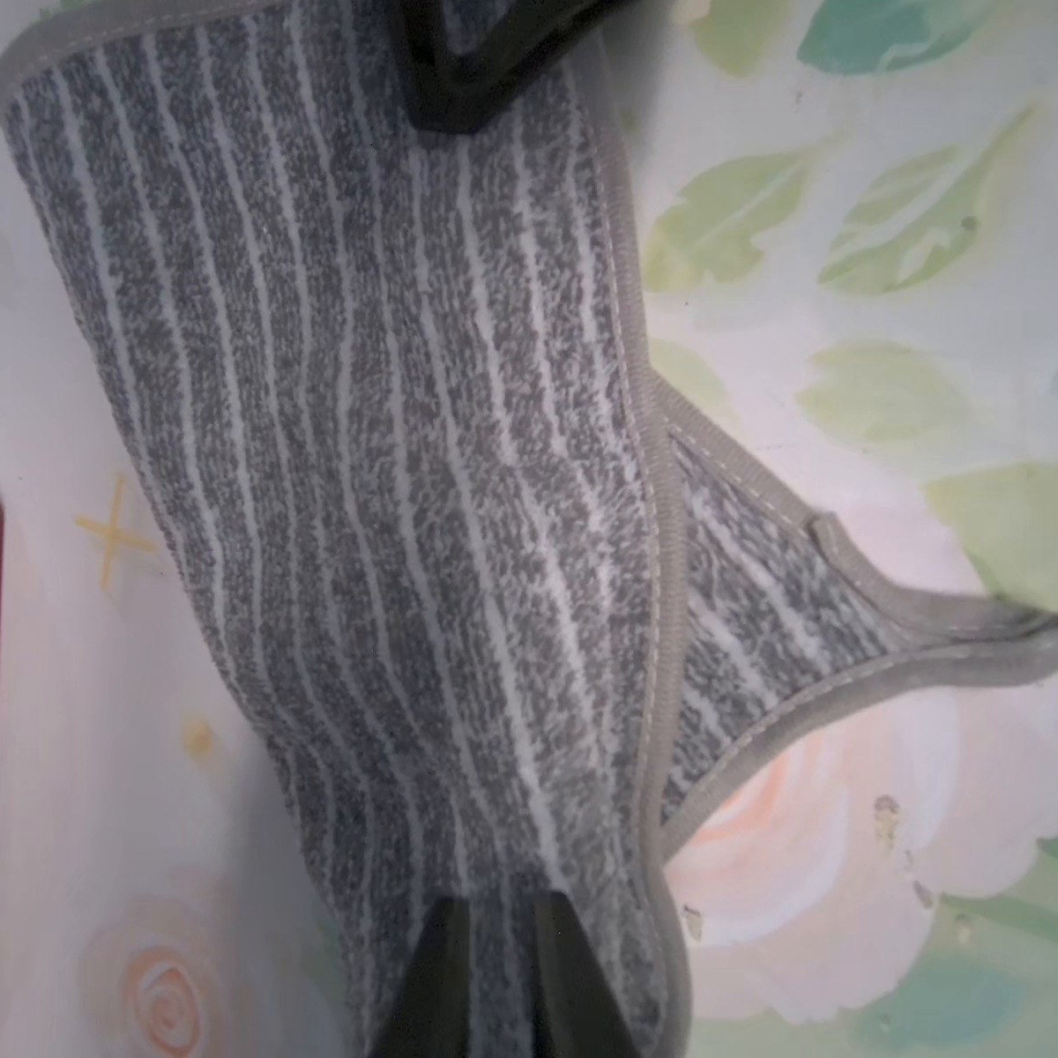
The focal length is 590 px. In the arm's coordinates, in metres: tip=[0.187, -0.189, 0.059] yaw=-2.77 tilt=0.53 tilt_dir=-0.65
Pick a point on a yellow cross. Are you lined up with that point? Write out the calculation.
Yellow cross: pixel (115, 538)
Spot straight below the gripper: (555, 790)
Offset right in the picture ≈ -0.133 m
Offset up in the picture ≈ 0.052 m
Picture right, in the arm's axes = (cos(yaw), sin(yaw)) = (cos(-2.77), sin(-2.77)) = (-0.932, -0.363)
Picture up, in the arm's axes = (-sin(yaw), cos(yaw)) = (0.363, -0.932)
Move = offset right * picture right + offset up * picture up = -0.133 * (-0.932, -0.363) + 0.052 * (0.363, -0.932) = (0.143, 0.000) m
Goal = tip + move = (0.187, -0.189) + (0.143, 0.000) = (0.330, -0.189) m
Length of the move = sqrt(0.143^2 + 0.000^2) = 0.143 m
Lined up (within 0.02 m)? 0.143 >= 0.02, so no
